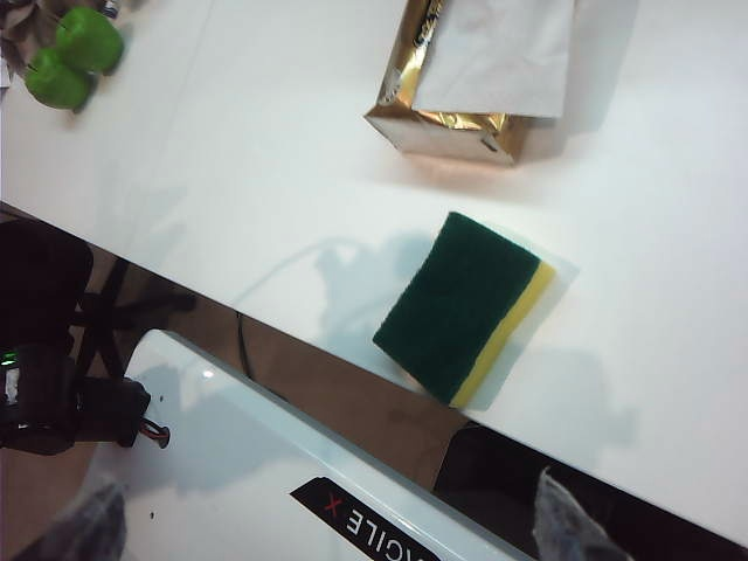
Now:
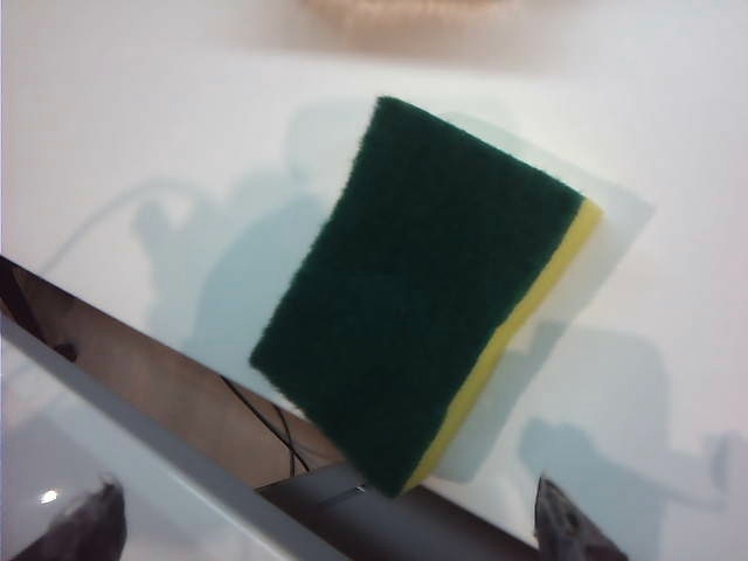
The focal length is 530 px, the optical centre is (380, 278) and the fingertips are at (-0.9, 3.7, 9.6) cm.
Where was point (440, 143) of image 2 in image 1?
[477, 234]
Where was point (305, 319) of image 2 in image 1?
[405, 317]
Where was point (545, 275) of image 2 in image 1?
[524, 295]
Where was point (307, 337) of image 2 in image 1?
[405, 326]
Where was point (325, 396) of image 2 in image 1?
[412, 355]
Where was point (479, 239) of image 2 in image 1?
[493, 277]
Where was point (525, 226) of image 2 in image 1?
[514, 272]
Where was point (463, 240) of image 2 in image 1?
[486, 278]
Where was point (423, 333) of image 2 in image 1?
[466, 322]
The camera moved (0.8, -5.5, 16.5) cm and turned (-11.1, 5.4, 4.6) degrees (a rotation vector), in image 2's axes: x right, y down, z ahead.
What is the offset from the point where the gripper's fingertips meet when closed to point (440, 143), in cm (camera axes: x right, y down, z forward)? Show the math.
In image 1: (477, 234)
Lens distortion: small, but the point shifts too little to triangulate reliably
Depth by eye: about 15.4 cm
Right of the camera = (x - centre x) * depth / focal length = (440 - 380) * 15.4 / 530 = 1.7 cm
Down from the camera = (y - centre y) * depth / focal length = (143 - 278) * 15.4 / 530 = -3.9 cm
From the fingertips = (right, down, depth) - fingertips = (1.7, -3.9, 15.4) - (-0.9, 3.7, 9.6) = (2.6, -7.6, 5.8) cm
Would the fingertips close on that exact spot? no
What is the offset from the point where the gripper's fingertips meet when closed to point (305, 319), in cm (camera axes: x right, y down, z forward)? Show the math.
In image 1: (405, 317)
Lens distortion: small
Corrected for the turn = (405, 317) rotated by (11.1, -5.4, -4.6) degrees = (354, 214)
Parallax in y = 214 - 319 = -105 px
Pixels from centre = 214 - 278 = -64 px
Depth = (focal length * move down - pixels from centre * move ahead) / parallax = (530 * (-5.5) - (-64) * 16.5) / (-105) = (-2915 - (-1056)) / (-105) = -1859 / (-105) = 17.7 cm
Right of the camera = (x - centre x) * depth / focal length = (305 - 380) * 17.7 / 530 = -2.5 cm
Down from the camera = (y - centre y) * depth / focal length = (319 - 278) * 17.7 / 530 = 1.4 cm
From the fingertips = (right, down, depth) - fingertips = (-2.5, 1.4, 17.7) - (-0.9, 3.7, 9.6) = (-1.6, -2.3, 8.1) cm
Would the fingertips close on that exact spot? no
